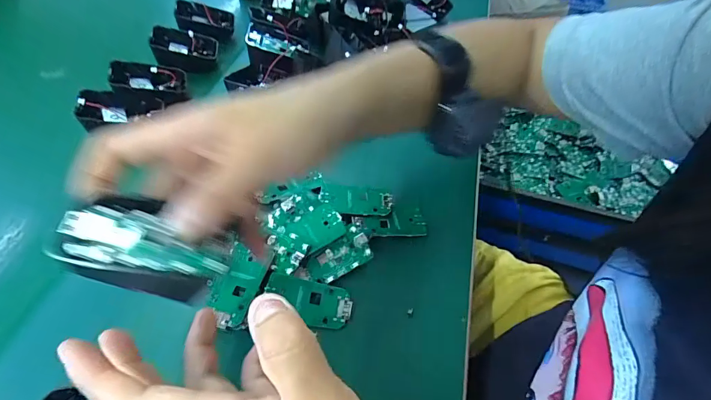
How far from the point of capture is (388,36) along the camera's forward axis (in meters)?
0.433

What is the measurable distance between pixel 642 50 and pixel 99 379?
33.5 centimetres

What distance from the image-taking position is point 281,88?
196mm

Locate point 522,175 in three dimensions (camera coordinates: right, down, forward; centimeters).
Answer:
(28.0, -4.1, 62.0)

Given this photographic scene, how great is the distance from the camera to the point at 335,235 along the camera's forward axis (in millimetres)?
287

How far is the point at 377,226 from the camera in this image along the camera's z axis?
31.0 cm

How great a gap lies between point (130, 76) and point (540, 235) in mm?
620

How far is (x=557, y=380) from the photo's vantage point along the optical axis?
0.847 feet

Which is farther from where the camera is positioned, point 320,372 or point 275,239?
point 275,239

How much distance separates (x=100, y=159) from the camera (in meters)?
0.178

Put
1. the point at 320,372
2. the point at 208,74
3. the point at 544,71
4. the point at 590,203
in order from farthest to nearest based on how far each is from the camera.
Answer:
the point at 590,203, the point at 208,74, the point at 544,71, the point at 320,372

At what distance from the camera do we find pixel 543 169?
25.12 inches

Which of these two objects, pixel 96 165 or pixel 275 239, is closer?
pixel 96 165

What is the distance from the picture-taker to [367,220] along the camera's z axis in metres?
0.310

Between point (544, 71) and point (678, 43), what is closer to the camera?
point (678, 43)

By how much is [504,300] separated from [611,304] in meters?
0.223

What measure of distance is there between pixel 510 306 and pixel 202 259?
1.224 feet

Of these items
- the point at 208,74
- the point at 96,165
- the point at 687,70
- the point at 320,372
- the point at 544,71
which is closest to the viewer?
the point at 320,372

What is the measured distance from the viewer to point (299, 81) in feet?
0.655

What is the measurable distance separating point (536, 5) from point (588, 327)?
1236 mm

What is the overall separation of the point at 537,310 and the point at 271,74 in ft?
1.328

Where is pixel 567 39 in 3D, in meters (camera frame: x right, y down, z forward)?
(0.155, -0.117, 0.270)

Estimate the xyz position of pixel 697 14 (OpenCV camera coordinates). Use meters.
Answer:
(0.198, -0.107, 0.214)
